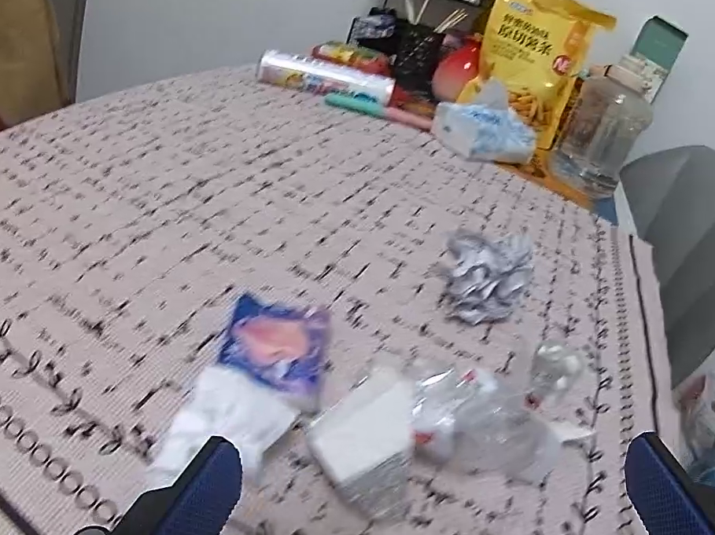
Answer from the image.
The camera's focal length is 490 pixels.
Query: If the white folded packet located at (369,438) and the tissue pack were towed in a line straight toward the camera, would the tissue pack be in front?
Result: no
Query: In the camera image, is it false that the white paper wrapper isn't on the crumpled silver foil ball's right?
Result: no
Query: Suppose someone exchanges the positions of the crumpled silver foil ball and the white paper wrapper; where would the crumpled silver foil ball sit relative to the white paper wrapper in the photo, left or right?
Result: left
Query: Which of the image's two halves, right or left, should you print if you want the tissue pack out of the print?
Result: left
Query: Which side edge of the frame is the tissue pack farthest from: right or left?
Result: left
Query: Dragging the yellow snack bag located at (534,45) to the left in the image: toward the centre or away from the centre?
Result: toward the centre
